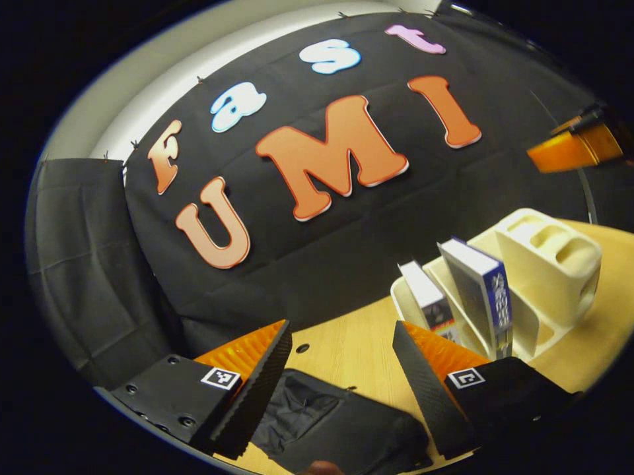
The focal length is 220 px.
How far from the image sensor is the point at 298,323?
1.259 ft

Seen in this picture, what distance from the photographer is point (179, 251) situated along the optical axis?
1.354ft

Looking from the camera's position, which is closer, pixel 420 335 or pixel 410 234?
pixel 420 335

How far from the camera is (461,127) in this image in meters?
0.236

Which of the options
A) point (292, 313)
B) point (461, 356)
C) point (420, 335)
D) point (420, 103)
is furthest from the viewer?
point (292, 313)

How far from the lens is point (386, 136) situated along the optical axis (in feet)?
0.893

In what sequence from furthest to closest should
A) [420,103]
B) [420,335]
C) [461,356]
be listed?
[420,103], [420,335], [461,356]

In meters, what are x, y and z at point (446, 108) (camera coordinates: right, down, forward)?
(0.203, -0.244, 0.234)

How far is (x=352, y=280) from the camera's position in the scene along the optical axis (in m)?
0.343

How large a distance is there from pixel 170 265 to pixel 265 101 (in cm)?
45.6

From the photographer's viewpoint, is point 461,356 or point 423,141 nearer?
point 461,356

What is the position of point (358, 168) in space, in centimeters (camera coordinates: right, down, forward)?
(6.0, -11.6, 29.3)

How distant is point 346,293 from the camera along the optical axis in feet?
1.147

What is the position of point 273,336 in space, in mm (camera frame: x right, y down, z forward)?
(-29, 70, 118)

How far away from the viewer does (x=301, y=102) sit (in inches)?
11.19

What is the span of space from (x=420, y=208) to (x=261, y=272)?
0.301 m

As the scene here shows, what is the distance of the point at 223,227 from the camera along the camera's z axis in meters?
0.370

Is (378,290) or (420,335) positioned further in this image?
(378,290)

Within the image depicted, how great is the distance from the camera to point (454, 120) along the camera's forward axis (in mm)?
236

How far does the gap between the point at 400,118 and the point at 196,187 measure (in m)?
0.391

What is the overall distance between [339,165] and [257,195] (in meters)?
0.146

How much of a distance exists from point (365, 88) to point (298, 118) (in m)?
0.125

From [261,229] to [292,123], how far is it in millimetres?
210
